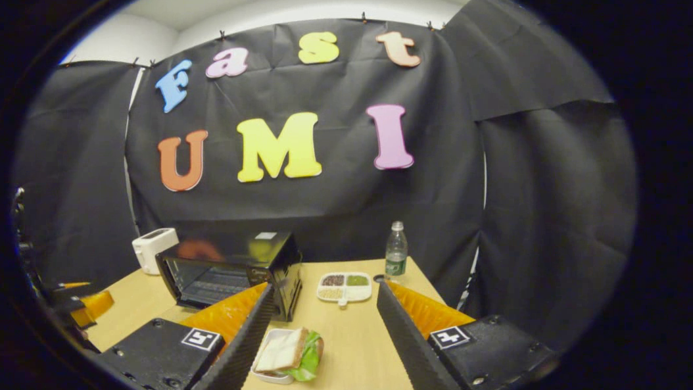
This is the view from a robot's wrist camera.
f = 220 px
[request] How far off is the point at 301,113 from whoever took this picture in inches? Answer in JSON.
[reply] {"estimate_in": 29.4}
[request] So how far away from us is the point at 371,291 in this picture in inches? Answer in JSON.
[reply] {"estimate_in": 20.4}
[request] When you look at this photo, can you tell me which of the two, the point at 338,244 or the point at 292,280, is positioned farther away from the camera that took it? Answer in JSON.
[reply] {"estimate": "point at 338,244"}
